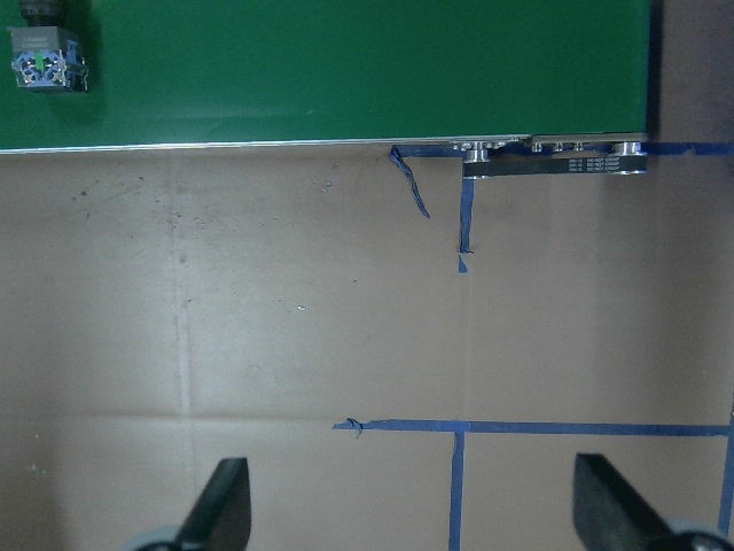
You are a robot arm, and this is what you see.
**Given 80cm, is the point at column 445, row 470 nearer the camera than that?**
yes

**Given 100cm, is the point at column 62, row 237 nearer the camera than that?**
yes

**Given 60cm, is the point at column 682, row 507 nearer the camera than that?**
yes

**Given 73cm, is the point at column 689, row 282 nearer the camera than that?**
yes

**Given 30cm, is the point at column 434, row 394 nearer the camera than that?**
no

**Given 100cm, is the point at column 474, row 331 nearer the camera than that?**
yes

